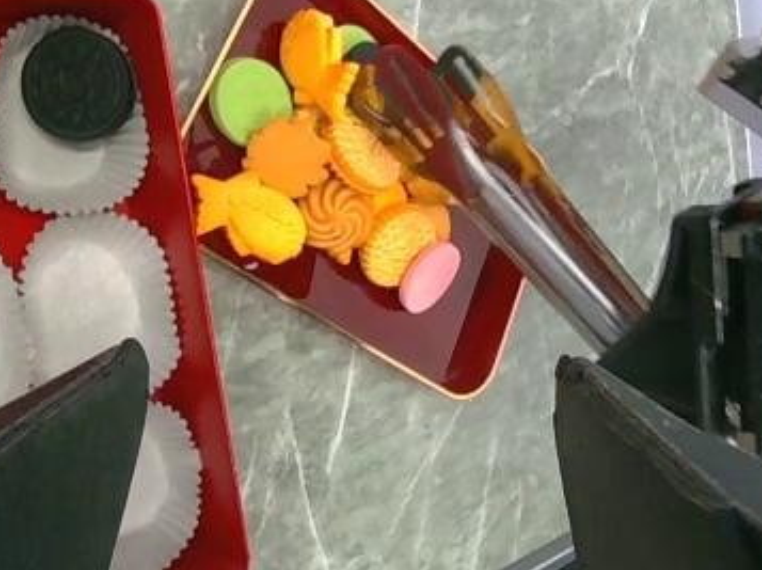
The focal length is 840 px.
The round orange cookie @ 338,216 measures 3.8 cm across.
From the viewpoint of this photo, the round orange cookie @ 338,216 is 42.2 cm away.
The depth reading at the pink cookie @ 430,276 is 46.9 cm.
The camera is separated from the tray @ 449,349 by 50.7 cm.
